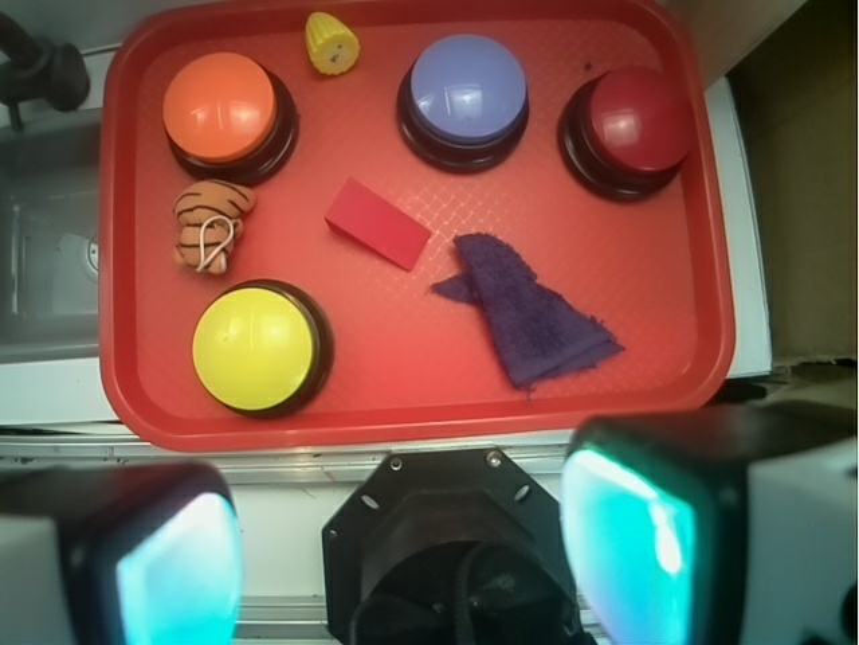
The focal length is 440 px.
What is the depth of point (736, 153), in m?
0.31
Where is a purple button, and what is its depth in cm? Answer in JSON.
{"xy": [466, 93], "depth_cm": 27.1}
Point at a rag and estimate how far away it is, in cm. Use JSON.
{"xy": [528, 308], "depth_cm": 28.9}
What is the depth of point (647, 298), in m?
0.30
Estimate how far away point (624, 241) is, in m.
0.30
